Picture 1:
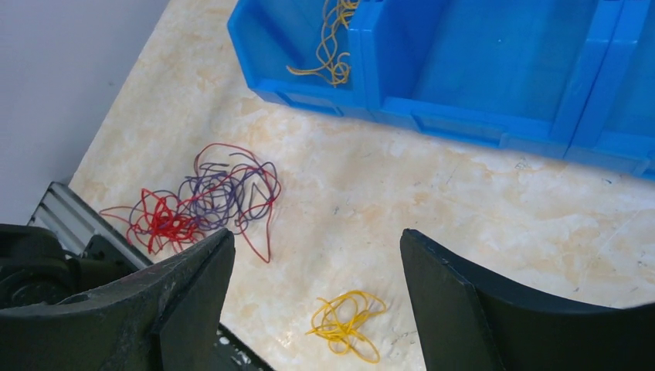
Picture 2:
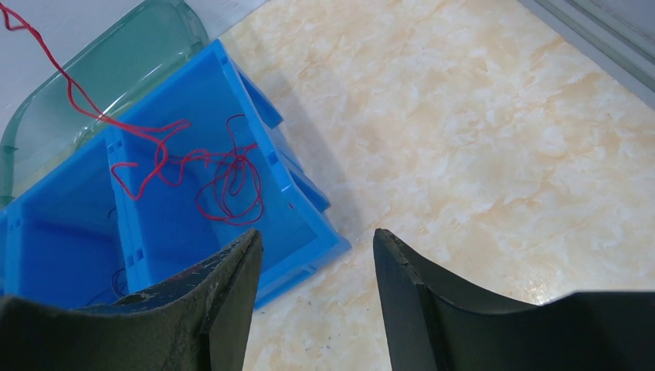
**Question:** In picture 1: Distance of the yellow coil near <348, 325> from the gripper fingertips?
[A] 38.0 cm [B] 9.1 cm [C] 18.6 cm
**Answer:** [C] 18.6 cm

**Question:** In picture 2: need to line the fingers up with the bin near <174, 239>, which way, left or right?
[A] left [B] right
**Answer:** [A] left

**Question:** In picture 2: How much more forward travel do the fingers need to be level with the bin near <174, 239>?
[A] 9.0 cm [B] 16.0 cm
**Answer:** [A] 9.0 cm

